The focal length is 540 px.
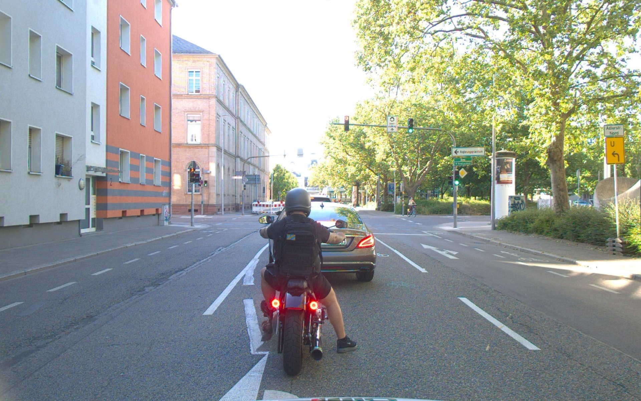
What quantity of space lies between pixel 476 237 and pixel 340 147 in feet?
179

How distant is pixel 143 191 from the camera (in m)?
26.5

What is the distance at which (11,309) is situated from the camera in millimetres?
7775

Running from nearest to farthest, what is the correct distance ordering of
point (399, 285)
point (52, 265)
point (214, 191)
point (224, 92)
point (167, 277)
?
point (399, 285) → point (167, 277) → point (52, 265) → point (214, 191) → point (224, 92)

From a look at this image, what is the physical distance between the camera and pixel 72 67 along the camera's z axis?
1871 centimetres

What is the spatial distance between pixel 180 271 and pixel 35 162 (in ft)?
25.4

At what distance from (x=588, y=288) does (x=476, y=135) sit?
41905 millimetres

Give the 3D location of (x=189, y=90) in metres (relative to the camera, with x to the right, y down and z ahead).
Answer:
(-12.26, -9.16, 48.40)

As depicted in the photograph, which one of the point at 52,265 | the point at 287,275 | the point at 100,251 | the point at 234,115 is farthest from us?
the point at 234,115

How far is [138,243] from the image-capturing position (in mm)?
18697

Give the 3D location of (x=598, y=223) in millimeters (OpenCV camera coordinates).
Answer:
(8504, 783, 16830)

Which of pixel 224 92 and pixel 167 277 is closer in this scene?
pixel 167 277

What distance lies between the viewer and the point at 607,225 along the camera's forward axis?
53.3 ft

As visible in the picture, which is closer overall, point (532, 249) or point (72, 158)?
point (532, 249)

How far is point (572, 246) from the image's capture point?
17322 millimetres

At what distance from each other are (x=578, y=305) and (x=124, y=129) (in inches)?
805

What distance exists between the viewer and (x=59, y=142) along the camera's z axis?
18.3 m

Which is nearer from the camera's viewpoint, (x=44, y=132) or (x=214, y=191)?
(x=44, y=132)

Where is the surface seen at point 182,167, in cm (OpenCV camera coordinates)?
(-1281, -251, 4813)

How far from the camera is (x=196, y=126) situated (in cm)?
4845

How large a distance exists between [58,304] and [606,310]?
8096mm

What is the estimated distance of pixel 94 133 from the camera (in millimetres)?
21206

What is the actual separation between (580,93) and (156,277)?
1975 cm
